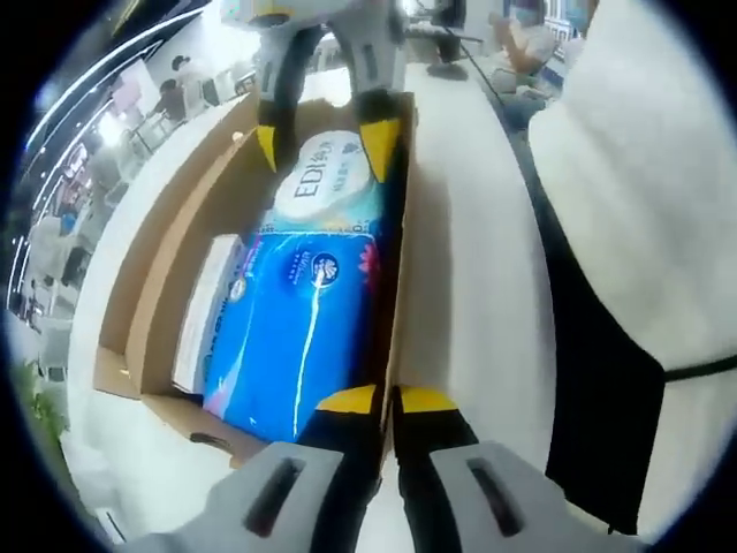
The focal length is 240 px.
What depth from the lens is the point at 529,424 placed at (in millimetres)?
136

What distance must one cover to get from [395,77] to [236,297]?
0.171 metres

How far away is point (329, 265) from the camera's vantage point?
0.139m

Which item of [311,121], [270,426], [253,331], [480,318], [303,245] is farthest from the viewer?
[311,121]

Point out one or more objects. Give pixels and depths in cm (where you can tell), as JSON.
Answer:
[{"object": "open cardboard shoe box", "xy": [145, 294]}, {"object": "white-and-blue EDI wipes pack", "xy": [326, 182], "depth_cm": 16.7}, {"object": "blue tissue pack", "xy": [301, 328], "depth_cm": 12.4}, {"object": "white carton", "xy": [202, 311], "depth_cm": 13.0}, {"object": "white table", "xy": [473, 277], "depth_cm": 19.3}]

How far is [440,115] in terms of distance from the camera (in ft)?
1.024

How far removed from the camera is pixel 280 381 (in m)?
0.114

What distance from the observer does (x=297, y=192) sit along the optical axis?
0.165 metres

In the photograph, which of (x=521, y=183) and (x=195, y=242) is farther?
(x=521, y=183)

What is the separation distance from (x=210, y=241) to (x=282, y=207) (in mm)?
66

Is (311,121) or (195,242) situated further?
(311,121)

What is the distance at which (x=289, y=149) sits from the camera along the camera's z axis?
17.8 cm

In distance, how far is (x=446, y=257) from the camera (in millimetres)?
204

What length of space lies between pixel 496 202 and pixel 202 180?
28.9 centimetres

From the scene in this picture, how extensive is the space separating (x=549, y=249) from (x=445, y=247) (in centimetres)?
10.9

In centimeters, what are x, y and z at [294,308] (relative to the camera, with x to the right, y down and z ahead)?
(-4.8, 1.5, 12.9)

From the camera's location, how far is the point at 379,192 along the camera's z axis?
6.64 inches

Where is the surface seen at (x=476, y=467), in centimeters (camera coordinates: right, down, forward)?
(2.6, 5.0, 4.8)
